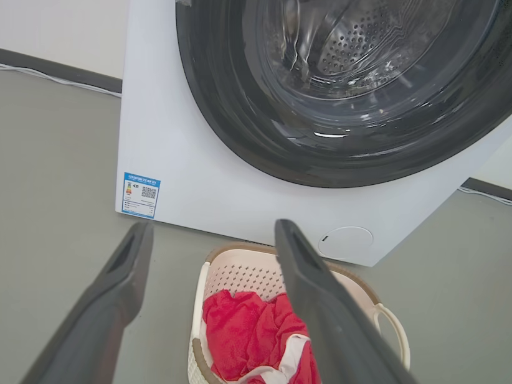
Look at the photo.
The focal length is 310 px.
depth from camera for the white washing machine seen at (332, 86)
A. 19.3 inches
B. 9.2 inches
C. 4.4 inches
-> A. 19.3 inches
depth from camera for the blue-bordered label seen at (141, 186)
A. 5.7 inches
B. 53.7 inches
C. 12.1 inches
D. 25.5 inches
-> D. 25.5 inches
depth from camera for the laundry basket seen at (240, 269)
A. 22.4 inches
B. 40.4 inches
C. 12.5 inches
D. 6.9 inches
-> A. 22.4 inches
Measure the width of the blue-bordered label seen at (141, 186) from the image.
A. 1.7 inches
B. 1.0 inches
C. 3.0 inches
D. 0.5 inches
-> C. 3.0 inches
